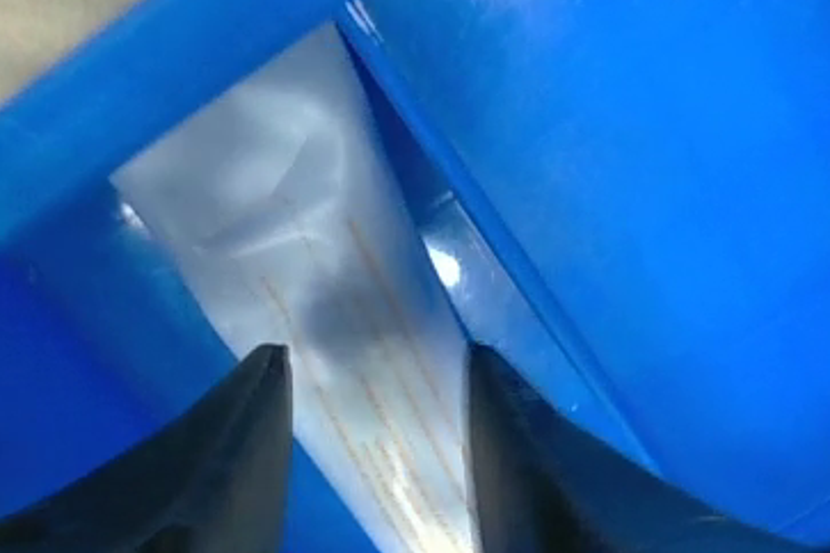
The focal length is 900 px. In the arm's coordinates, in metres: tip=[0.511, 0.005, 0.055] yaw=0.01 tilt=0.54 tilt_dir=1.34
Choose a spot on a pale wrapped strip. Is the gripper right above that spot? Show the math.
Pale wrapped strip: at (298, 241)
Spot straight below the gripper: (369, 341)
Gap right in the image: about -0.011 m
Gap up in the image: about 0.019 m
Image right, in the arm's axes = (cos(yaw), sin(yaw)) = (cos(0.01), sin(0.01)) = (1.000, 0.010)
Image up, in the arm's axes = (-sin(yaw), cos(yaw)) = (-0.010, 1.000)
Move = gap right * image right + gap up * image up = -0.011 * (1.000, 0.010) + 0.019 * (-0.010, 1.000) = (-0.011, 0.019) m
Goal = tip + move = (0.511, 0.005) + (-0.011, 0.019) = (0.500, 0.024) m
Length of the move = sqrt((-0.011)^2 + 0.019^2) = 0.022 m
Lined up (within 0.02 m)? 0.022 >= 0.02, so no
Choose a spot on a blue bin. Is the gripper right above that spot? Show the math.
Blue bin: at (206, 10)
Spot straight below the gripper: (369, 341)
Gap right in the image: about -0.020 m
Gap up in the image: about 0.061 m
Image right, in the arm's axes = (cos(yaw), sin(yaw)) = (cos(0.01), sin(0.01)) = (1.000, 0.010)
Image up, in the arm's axes = (-sin(yaw), cos(yaw)) = (-0.010, 1.000)
Move = gap right * image right + gap up * image up = -0.020 * (1.000, 0.010) + 0.061 * (-0.010, 1.000) = (-0.021, 0.061) m
Goal = tip + move = (0.511, 0.005) + (-0.021, 0.061) = (0.490, 0.066) m
Length of the move = sqrt((-0.021)^2 + 0.061^2) = 0.065 m
Lined up (within 0.02 m)? 0.065 >= 0.02, so no
